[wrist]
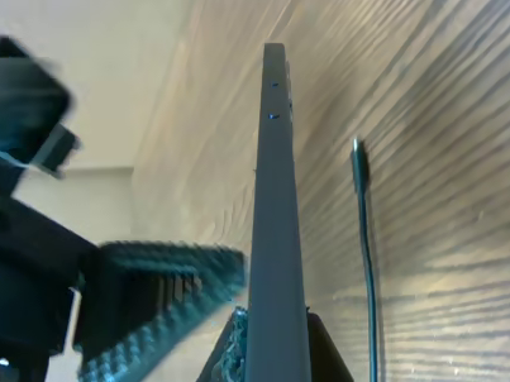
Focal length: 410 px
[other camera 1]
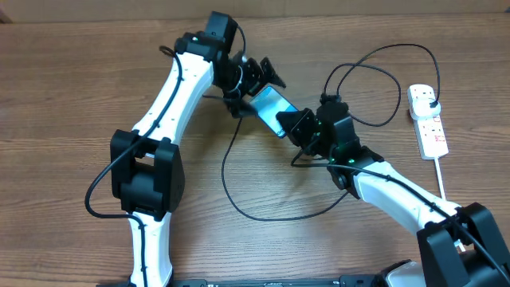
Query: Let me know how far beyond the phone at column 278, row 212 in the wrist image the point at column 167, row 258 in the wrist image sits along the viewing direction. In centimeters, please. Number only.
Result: 8.3
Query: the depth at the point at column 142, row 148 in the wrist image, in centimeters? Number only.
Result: 81.2
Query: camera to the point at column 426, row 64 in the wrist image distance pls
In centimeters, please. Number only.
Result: 20.0
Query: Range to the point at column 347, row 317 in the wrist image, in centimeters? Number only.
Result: 27.9
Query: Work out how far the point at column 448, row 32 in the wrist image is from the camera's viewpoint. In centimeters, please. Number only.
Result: 18.7
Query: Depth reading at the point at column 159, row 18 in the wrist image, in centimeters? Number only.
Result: 51.7
